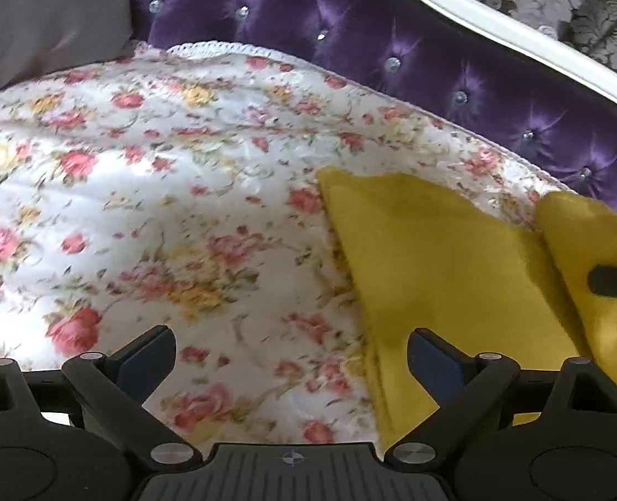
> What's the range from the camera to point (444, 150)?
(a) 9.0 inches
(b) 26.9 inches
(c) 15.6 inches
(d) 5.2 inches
c
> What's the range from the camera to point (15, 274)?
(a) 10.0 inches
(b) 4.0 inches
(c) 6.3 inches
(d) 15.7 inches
c
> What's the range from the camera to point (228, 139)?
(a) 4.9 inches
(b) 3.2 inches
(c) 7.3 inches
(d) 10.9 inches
d
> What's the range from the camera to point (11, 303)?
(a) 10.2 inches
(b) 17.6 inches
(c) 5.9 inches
c
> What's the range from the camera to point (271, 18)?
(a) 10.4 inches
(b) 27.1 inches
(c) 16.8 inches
c
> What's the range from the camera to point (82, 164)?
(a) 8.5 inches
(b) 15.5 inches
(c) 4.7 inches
a
